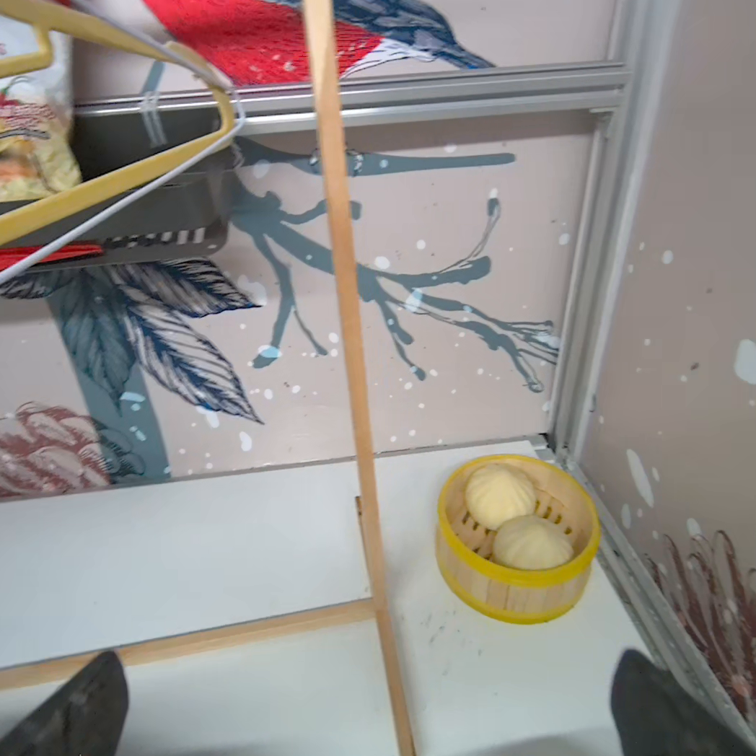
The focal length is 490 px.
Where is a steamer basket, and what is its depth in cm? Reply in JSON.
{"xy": [513, 596], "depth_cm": 45.8}
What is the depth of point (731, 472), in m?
0.430
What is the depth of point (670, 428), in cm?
50.3
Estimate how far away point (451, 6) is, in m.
0.467
